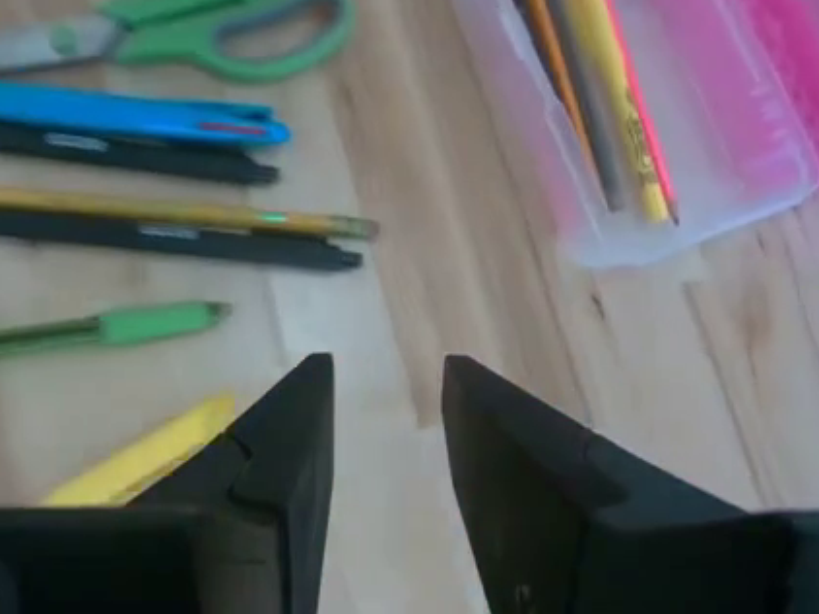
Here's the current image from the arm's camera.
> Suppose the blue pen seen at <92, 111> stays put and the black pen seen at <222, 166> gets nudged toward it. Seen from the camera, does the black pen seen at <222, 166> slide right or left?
left
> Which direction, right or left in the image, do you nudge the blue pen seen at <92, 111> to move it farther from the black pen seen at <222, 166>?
left
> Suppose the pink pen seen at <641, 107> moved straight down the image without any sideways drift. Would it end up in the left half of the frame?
no
